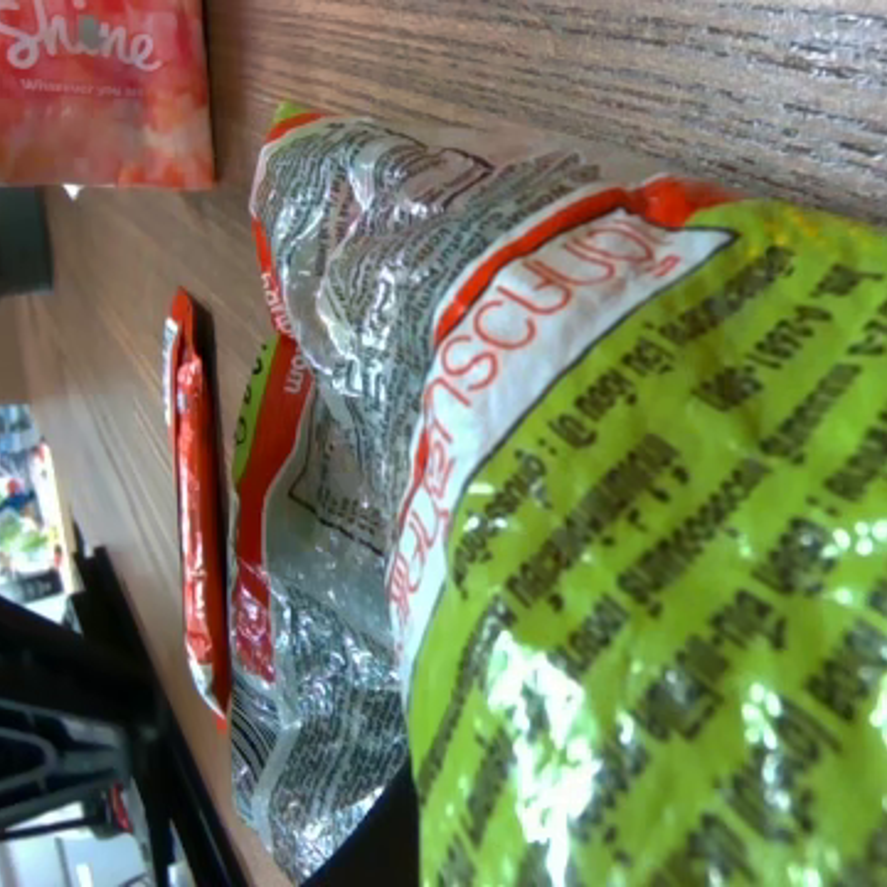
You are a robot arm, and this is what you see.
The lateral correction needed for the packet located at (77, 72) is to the left.
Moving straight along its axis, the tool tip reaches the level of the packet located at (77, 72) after 4.7 inches.
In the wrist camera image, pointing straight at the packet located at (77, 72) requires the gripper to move up.
